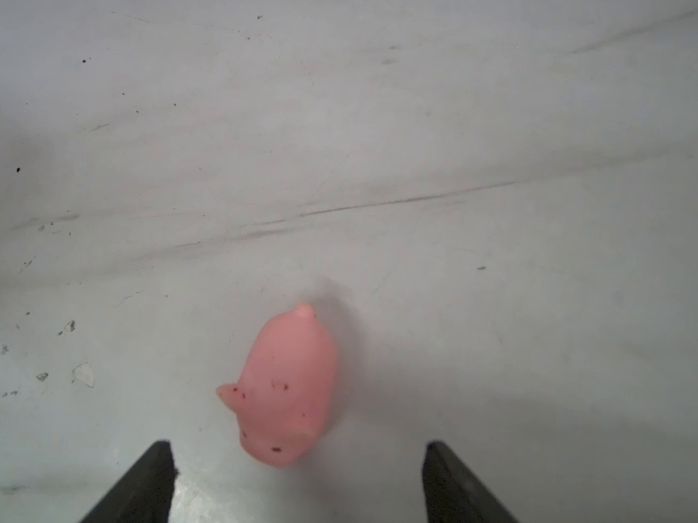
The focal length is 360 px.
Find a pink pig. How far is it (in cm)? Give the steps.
Pixel: (277, 399)
Opposite edges: (248, 356), (328, 415)
Apparent span = sqrt((328 - 248)^2 + (415 - 356)^2) = 99 px
True span: about 3.0 cm
Distance = focal length * true span / apparent span = 360 * 3.0 / 99 = 10.9 cm
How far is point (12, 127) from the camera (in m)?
0.23
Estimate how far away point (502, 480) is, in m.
0.11
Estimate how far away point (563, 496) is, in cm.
10.6
